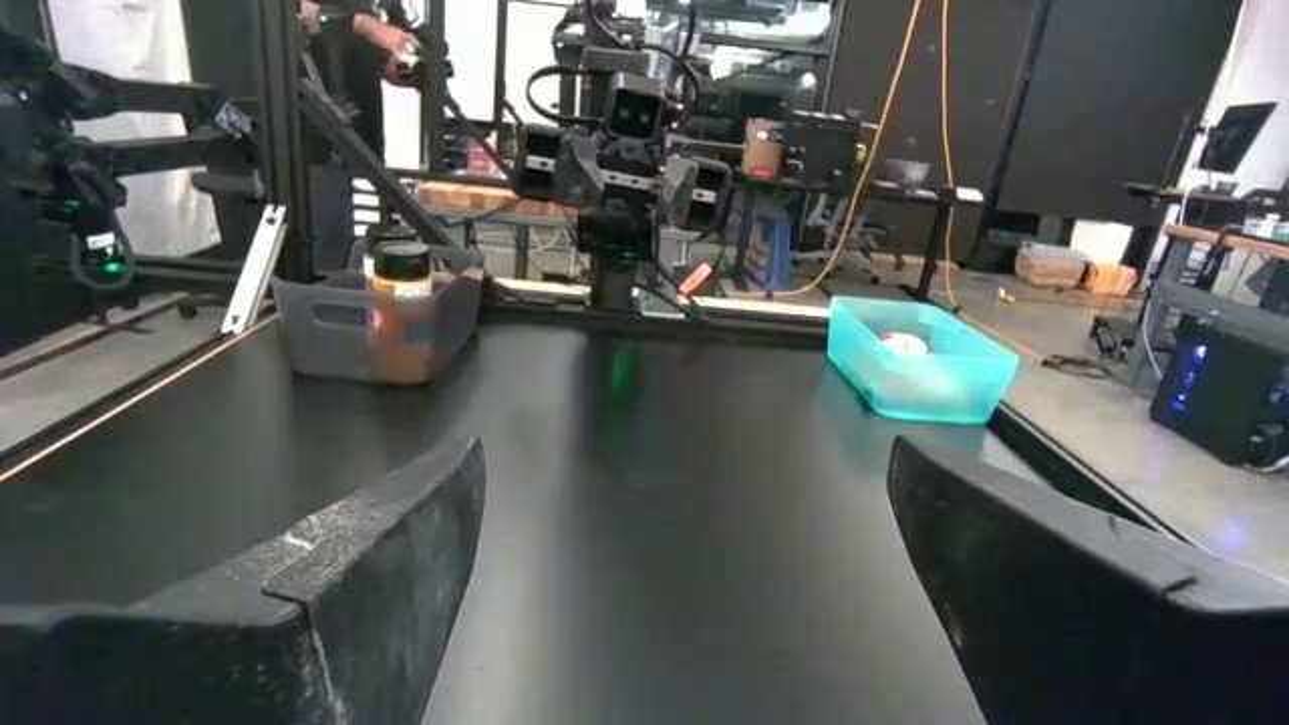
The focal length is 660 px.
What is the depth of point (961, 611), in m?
0.09
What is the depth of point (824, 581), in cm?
37.2
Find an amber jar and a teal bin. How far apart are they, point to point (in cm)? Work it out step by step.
Amber jar: pixel (399, 331), depth ~ 53.2 cm
Teal bin: pixel (941, 385), depth ~ 58.0 cm
Offset in the image plane ~ 46.4 cm
Depth offset = 58.0 - 53.2 = 4.8 cm
Straight-line distance = sqrt(offset in the image plane**2 + depth offset**2) = sqrt(46.4**2 + 4.8**2) = 46.6 cm
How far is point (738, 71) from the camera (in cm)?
428.5
